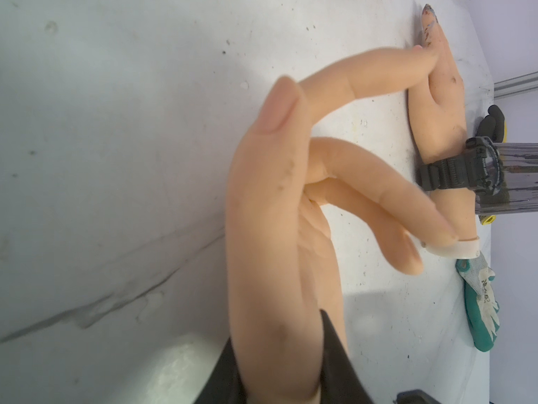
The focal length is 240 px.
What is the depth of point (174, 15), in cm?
9.6
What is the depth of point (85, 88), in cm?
7.8
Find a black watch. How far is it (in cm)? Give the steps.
Location: (472, 170)
Endpoints: (431, 163), (501, 166)
Size in the image = sqrt((501 - 431)^2 + (166 - 163)^2) = 70 px
Physical size ≈ 6.8 cm
Depth = focal length * physical size / size in the image = 240 * 6.8 / 70 = 23.3 cm
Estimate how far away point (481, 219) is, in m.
0.411
